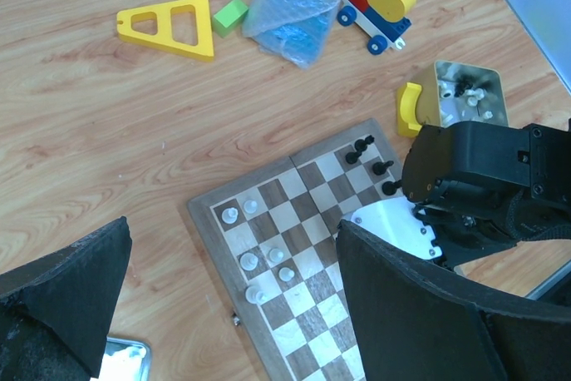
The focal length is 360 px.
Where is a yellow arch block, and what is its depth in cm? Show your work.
Position in the image: (410, 90)
Edges: (408, 136), (409, 82)
Size in the image = √((409 - 408)² + (136 - 82)²) = 54 px
Physical size ≈ 8.1 cm
Distance from the camera = focal length × physical size / size in the image = 360 × 8.1 / 54 = 54.0 cm
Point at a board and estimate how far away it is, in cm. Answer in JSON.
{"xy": [307, 189], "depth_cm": 45.0}
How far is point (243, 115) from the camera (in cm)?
48.6
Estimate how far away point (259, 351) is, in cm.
39.3
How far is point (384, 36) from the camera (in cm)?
53.5
